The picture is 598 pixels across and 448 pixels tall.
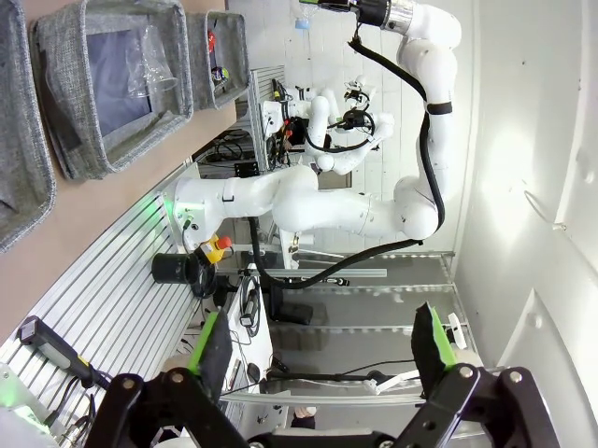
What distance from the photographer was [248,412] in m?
1.105

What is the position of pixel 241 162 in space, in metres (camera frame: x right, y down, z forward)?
(-0.369, -0.411, 2.028)

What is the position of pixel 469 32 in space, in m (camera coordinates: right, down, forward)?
(1.763, -2.084, 2.834)

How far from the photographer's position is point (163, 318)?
84.6cm

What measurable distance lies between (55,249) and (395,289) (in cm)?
363.8

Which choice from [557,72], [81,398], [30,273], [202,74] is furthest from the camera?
[557,72]

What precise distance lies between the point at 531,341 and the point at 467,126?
234.0 cm

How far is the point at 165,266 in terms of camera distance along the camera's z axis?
0.814 m

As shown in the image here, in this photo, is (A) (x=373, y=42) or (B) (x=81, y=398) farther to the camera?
(A) (x=373, y=42)

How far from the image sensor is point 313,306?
3.555 m

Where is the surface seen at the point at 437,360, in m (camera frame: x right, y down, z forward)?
(0.047, 0.045, 0.104)

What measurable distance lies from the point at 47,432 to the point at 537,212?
2.710 meters

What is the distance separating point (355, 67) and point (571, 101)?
2236mm

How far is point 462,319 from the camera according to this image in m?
3.366

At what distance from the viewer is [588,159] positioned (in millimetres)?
1447

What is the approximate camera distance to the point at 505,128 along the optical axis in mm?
2532

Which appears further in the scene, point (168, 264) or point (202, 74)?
point (168, 264)

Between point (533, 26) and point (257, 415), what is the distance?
9.685 ft

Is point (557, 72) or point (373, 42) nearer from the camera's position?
point (557, 72)

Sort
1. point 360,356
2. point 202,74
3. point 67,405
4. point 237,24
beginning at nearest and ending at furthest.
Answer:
point 67,405
point 202,74
point 237,24
point 360,356

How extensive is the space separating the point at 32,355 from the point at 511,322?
305.7cm

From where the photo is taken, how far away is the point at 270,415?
47.03 inches

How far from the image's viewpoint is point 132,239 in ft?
2.365
